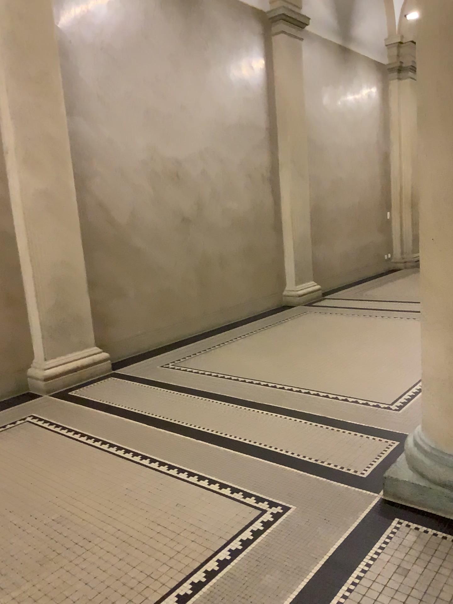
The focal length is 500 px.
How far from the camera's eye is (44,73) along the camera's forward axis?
4.39 metres

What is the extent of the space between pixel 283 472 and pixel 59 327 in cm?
270

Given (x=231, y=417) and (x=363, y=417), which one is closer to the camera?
(x=363, y=417)

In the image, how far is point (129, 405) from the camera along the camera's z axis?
400 cm

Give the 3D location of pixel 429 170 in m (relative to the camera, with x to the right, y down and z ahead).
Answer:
(0.90, -0.55, 2.21)

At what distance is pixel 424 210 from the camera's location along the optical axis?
7.40ft

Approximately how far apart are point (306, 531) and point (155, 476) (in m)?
0.97

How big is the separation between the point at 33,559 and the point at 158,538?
1.80 ft

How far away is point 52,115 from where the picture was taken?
4.44 meters

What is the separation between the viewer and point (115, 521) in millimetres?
2439

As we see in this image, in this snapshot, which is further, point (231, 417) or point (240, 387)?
point (240, 387)

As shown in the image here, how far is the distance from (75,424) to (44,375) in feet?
3.02

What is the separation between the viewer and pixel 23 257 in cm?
440

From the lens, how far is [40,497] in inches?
107

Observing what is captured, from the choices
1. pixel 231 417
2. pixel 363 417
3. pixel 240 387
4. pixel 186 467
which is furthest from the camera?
pixel 240 387

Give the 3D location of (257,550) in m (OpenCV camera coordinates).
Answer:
(0.14, 1.08, 2.14)

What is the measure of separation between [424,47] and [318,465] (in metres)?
2.16

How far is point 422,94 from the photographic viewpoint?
7.19 feet

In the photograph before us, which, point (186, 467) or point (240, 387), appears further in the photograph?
point (240, 387)

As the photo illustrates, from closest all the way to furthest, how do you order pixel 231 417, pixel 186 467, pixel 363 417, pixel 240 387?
pixel 186 467 → pixel 363 417 → pixel 231 417 → pixel 240 387

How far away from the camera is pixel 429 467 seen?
2377 millimetres

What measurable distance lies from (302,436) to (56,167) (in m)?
3.14

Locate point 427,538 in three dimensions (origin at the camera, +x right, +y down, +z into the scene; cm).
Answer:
(86, 103, 214)
